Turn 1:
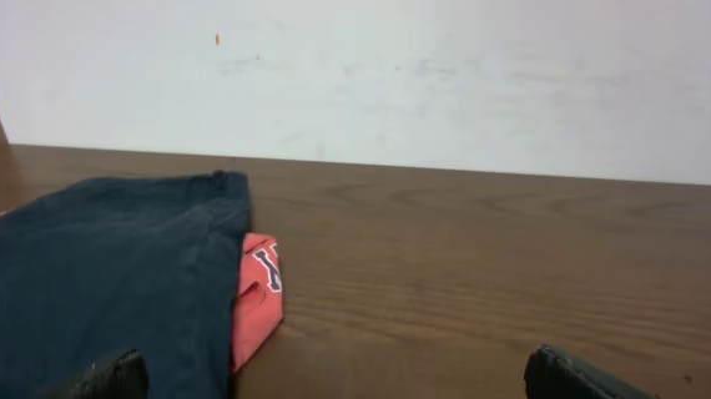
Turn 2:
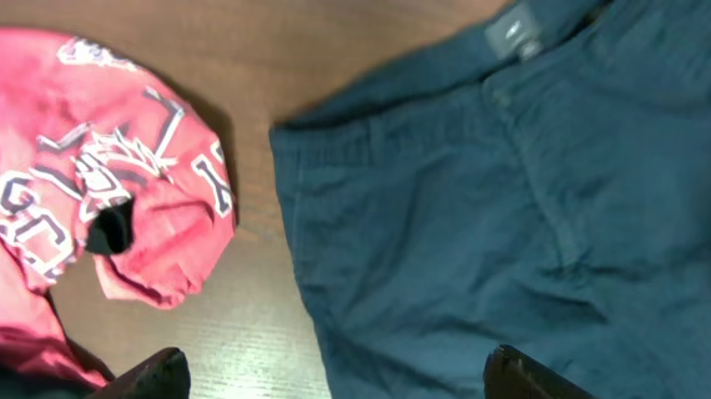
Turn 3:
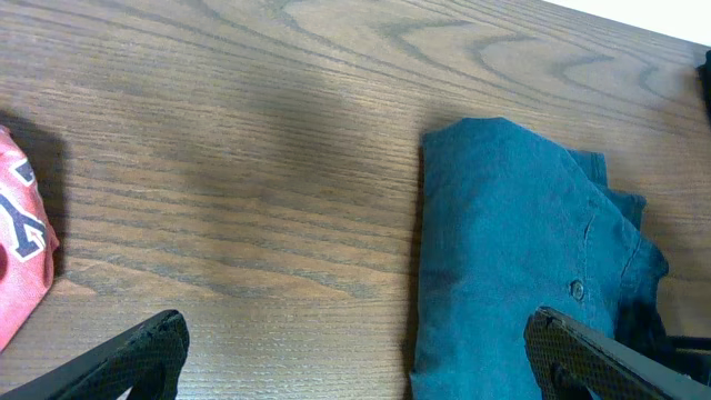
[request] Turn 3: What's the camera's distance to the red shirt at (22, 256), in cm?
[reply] Roughly 18.9 cm from the viewpoint.
